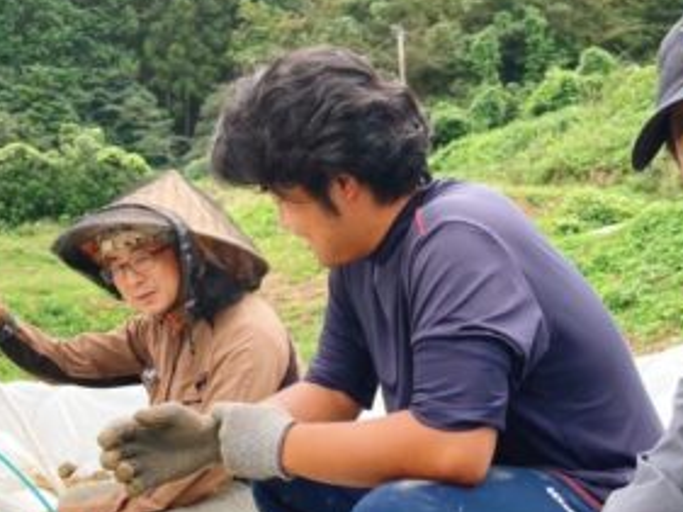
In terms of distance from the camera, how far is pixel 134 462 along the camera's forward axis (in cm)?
217

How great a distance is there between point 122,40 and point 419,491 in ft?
139

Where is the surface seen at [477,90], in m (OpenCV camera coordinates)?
(3.21, -3.88, 27.48)

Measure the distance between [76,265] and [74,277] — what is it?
1363cm

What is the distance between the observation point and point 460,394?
175 centimetres

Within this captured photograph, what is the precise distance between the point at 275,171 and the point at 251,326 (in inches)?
30.3

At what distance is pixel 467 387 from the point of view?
1.74 meters

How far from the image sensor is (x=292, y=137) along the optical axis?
6.44 ft

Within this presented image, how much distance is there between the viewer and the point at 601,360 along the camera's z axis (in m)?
1.90

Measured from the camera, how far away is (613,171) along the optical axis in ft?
44.9

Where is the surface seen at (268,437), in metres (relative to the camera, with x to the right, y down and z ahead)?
(-0.12, 0.31, 1.96)

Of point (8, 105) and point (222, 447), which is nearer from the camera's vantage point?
point (222, 447)

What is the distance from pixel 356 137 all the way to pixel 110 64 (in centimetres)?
3996

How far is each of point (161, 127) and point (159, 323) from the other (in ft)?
118

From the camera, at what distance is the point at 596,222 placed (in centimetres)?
1031

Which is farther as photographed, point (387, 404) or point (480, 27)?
point (480, 27)

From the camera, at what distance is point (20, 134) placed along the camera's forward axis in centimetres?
3358

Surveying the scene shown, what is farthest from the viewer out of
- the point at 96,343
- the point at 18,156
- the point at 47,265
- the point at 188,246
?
the point at 18,156

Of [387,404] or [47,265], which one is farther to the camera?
[47,265]

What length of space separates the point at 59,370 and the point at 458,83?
2822cm

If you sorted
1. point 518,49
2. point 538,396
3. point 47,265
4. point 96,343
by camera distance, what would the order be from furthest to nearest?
point 518,49 > point 47,265 > point 96,343 > point 538,396

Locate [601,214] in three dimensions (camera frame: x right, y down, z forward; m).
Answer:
(2.31, -0.37, 10.32)

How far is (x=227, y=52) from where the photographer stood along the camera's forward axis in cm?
4163
